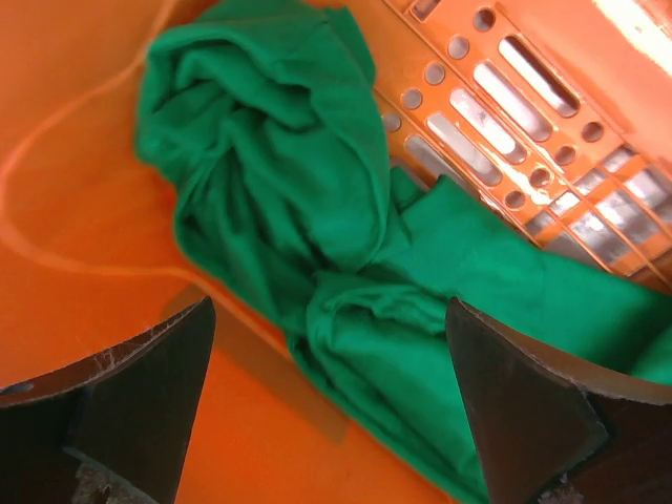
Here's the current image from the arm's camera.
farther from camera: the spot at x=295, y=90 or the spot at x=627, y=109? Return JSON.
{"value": "spot at x=627, y=109"}
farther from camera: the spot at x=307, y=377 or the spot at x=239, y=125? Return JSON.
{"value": "spot at x=307, y=377"}
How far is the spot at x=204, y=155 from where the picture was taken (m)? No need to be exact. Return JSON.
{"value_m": 0.20}
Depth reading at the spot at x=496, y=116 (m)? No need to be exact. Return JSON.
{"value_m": 0.21}
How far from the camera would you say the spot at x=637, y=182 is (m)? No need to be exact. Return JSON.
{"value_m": 0.21}
